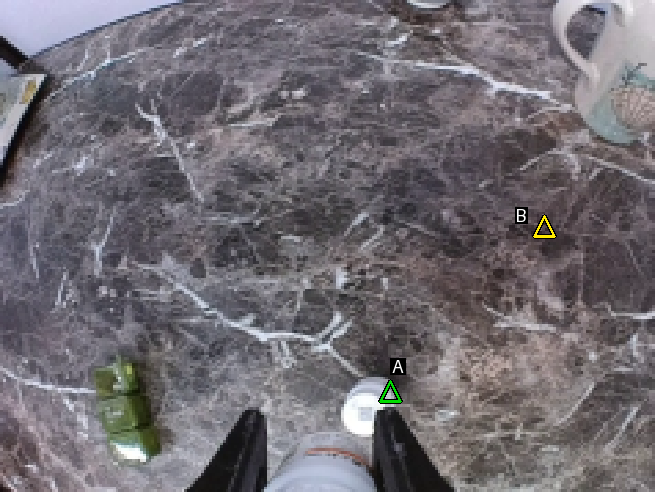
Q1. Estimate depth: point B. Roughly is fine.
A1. 22 centimeters

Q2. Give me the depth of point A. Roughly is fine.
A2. 19 centimeters

